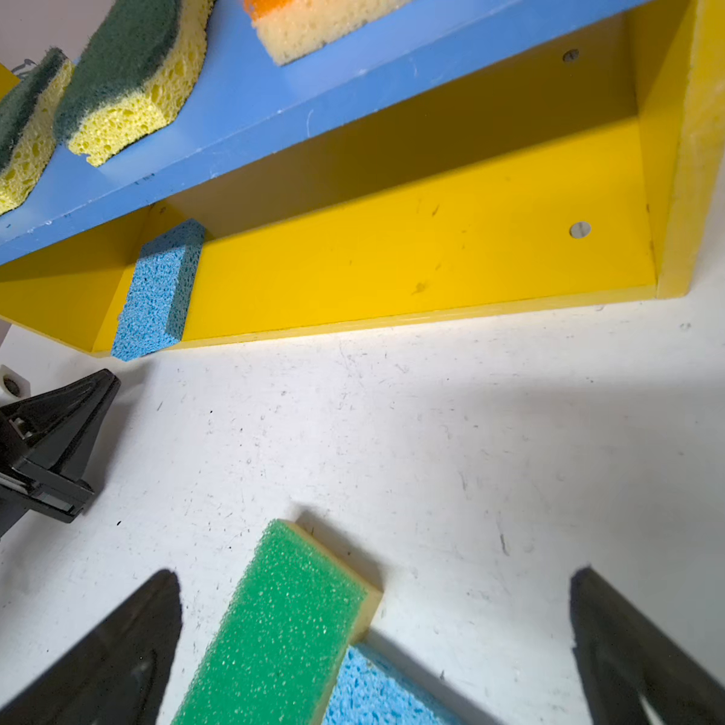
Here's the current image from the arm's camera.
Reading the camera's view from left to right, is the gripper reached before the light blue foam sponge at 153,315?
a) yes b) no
b
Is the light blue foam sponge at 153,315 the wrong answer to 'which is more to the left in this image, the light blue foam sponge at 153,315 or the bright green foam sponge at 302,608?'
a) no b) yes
a
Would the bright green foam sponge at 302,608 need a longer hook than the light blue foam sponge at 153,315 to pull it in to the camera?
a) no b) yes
a
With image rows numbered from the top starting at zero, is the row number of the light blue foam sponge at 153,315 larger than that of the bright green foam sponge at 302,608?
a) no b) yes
a
